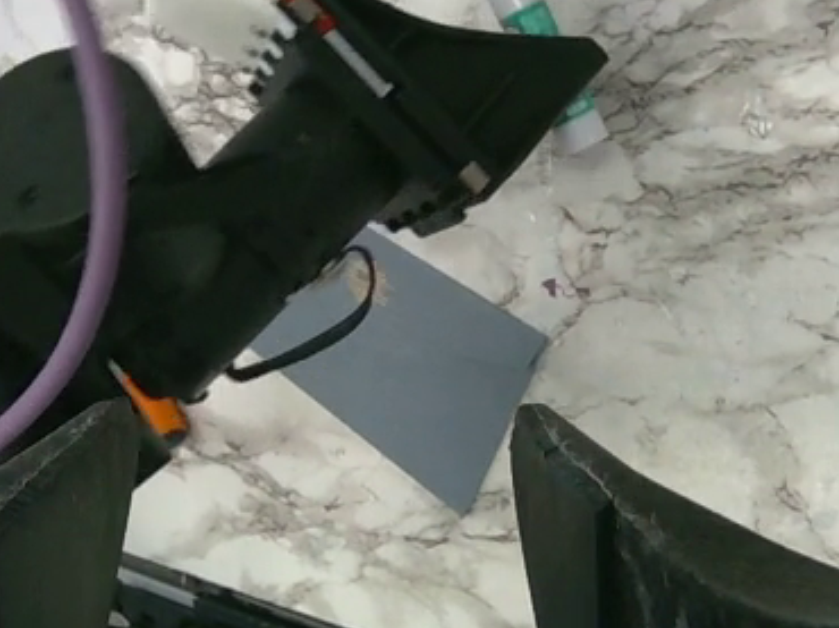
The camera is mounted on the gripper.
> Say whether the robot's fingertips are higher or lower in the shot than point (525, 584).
In the shot, the robot's fingertips appear higher than point (525, 584).
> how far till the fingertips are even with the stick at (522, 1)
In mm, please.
About 291 mm, forward only.
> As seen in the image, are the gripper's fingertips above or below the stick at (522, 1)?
The gripper's fingertips appear below the stick at (522, 1) in the image.
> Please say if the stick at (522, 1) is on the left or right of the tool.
Right, judging by the image.
